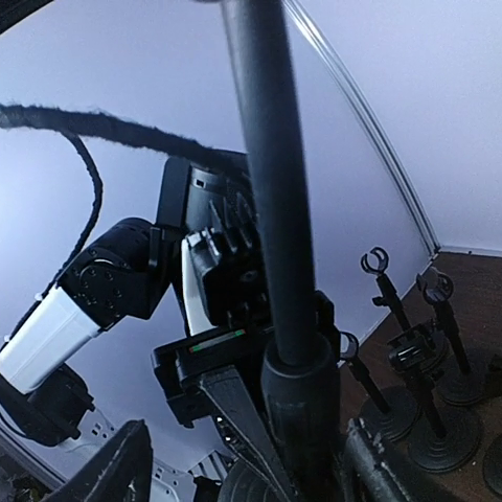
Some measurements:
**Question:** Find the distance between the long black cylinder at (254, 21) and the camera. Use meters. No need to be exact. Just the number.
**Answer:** 0.05

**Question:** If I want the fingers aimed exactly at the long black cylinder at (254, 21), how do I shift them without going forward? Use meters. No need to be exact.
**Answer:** right by 0.00, up by 0.10

